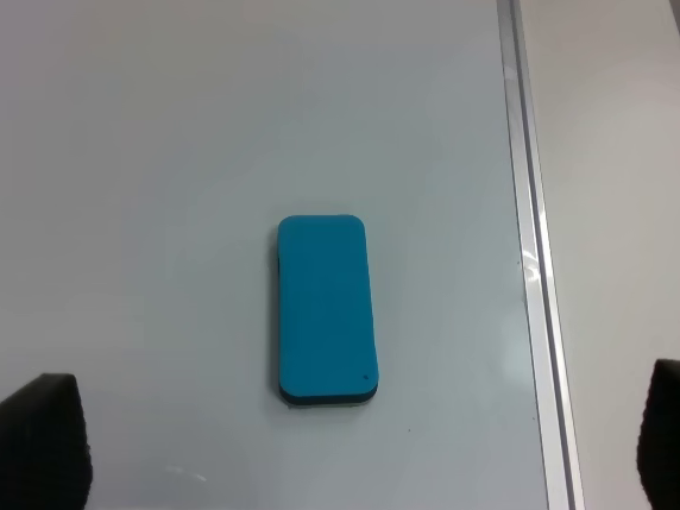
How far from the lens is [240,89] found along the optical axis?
0.553 m

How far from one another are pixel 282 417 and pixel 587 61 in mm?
413

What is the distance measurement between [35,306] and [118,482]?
120mm

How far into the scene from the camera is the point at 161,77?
0.552 metres

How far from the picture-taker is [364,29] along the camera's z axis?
613 millimetres

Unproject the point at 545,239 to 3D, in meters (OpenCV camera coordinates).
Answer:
(0.138, -0.010, 0.488)

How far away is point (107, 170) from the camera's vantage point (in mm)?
491

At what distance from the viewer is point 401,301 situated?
44.9 centimetres

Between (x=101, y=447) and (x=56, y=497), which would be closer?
(x=56, y=497)

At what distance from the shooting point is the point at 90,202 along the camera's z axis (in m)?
0.473

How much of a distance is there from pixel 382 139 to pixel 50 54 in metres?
0.258

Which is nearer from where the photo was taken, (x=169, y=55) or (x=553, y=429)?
(x=553, y=429)

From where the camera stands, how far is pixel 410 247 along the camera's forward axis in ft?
1.559

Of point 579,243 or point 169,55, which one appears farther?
point 169,55

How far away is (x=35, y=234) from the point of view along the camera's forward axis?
45.3 centimetres

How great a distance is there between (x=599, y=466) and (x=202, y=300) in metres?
0.243

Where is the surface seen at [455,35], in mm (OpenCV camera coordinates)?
(99, -188, 621)

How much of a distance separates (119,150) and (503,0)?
375 mm

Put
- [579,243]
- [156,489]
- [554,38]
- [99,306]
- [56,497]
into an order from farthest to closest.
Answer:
[554,38], [579,243], [99,306], [156,489], [56,497]

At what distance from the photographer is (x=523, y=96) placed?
22.71 inches

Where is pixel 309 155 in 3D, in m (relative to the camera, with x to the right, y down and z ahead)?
(-0.022, -0.071, 0.518)

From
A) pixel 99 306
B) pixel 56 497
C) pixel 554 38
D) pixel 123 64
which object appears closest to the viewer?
pixel 56 497

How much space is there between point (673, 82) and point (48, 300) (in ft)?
1.687
